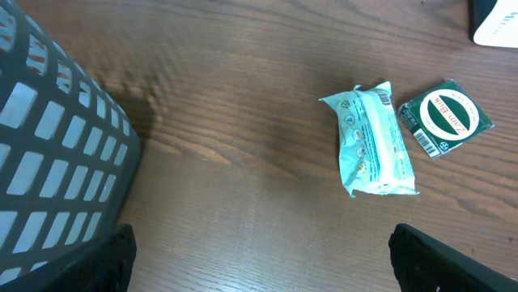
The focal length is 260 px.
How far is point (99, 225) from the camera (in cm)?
25.2
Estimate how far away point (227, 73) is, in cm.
33.4
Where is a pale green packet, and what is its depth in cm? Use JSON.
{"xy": [376, 173], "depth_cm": 24.7}
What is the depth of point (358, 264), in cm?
25.9
